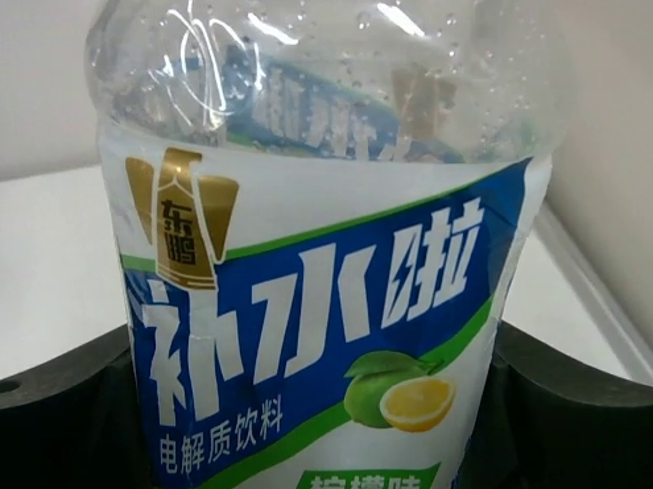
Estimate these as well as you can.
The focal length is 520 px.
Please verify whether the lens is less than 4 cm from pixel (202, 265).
no
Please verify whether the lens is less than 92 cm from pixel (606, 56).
yes
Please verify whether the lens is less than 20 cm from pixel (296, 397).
yes
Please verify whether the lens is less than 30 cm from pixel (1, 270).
no
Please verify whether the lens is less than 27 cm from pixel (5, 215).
no
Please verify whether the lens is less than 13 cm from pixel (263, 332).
yes
